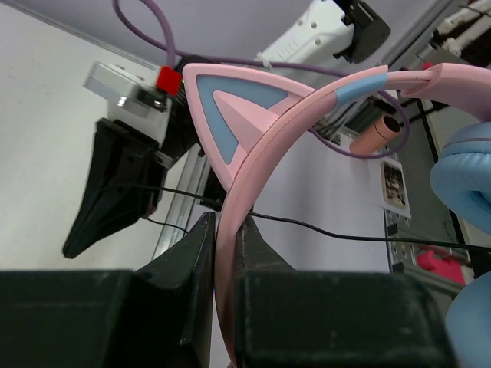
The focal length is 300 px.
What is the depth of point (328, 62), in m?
0.420
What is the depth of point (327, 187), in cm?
78.0
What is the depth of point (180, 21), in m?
0.703
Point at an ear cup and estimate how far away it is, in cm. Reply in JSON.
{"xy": [461, 174], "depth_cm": 13.8}
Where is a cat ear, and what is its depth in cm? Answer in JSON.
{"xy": [235, 103], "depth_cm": 12.1}
